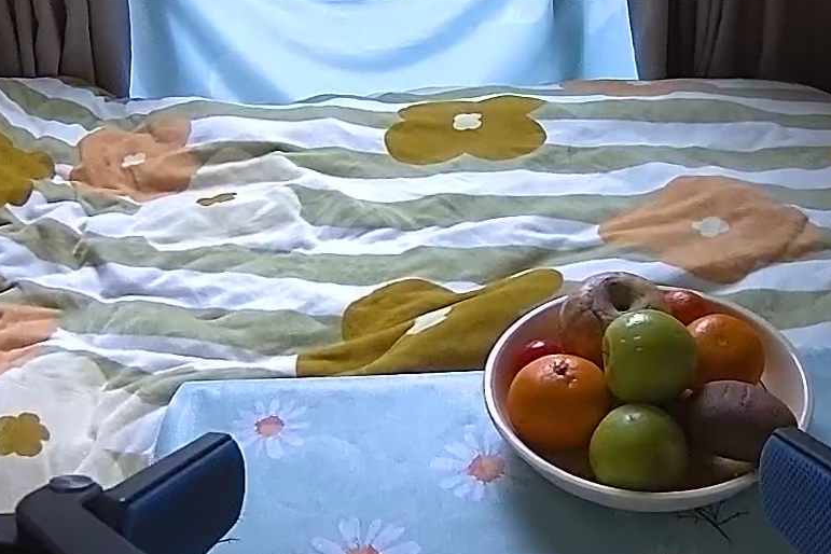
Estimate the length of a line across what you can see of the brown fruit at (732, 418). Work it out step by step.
Real span ≈ 5.3 cm
Edges: (694, 454), (765, 388)
Span in the image = sqrt((765 - 694)^2 + (454 - 388)^2) = 97 px
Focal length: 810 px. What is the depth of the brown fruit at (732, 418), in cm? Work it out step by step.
Distance from the camera = focal length * real span / span in the image = 810 * 5.3 / 97 = 44.3 cm
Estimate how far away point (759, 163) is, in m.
1.214
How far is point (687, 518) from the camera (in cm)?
42.3
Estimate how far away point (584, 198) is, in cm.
113.7
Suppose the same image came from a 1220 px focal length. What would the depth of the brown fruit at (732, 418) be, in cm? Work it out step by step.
Distance from the camera = focal length * real span / span in the image = 1220 * 5.3 / 97 = 66.7 cm
